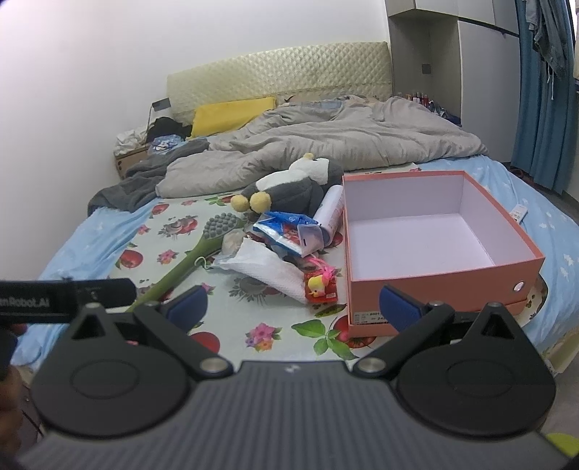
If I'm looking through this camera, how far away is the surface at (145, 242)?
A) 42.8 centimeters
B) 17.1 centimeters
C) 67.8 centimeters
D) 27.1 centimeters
C)
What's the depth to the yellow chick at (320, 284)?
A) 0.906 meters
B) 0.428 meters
B)
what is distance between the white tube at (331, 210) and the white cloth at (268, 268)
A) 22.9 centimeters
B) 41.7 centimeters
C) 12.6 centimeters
A)
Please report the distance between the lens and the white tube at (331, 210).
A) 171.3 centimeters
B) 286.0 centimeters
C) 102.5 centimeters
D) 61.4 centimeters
D)
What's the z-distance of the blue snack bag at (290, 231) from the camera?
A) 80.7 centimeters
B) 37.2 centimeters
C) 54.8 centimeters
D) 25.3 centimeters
C)
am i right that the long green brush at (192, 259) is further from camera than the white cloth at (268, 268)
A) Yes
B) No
A)
